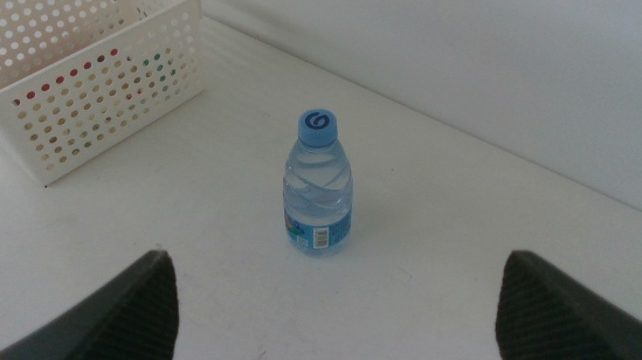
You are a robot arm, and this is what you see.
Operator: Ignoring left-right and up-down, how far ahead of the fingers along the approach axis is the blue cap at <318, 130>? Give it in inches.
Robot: 11.5 in
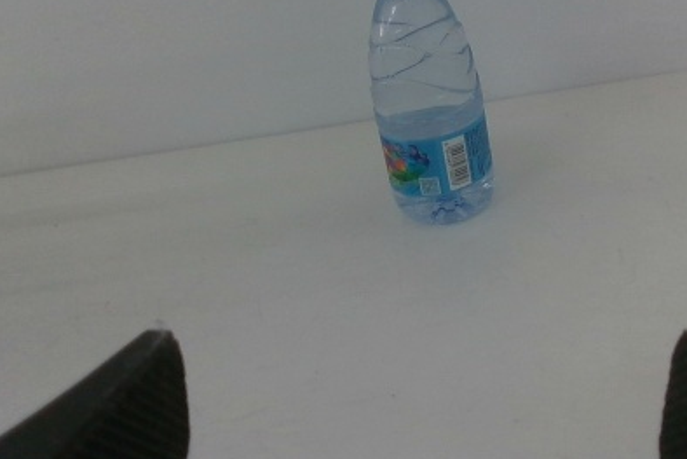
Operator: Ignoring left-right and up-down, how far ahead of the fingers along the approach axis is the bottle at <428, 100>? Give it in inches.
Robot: 13.4 in
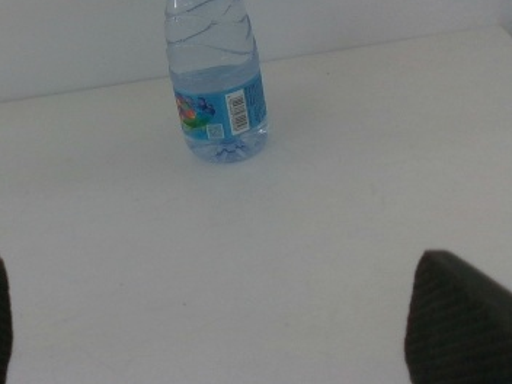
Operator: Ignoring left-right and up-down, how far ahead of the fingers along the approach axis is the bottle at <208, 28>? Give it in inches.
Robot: 13.5 in
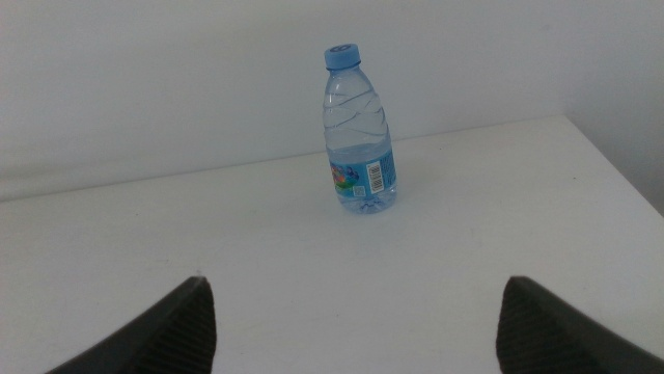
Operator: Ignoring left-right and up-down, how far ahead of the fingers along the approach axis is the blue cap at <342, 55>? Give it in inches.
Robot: 13.5 in
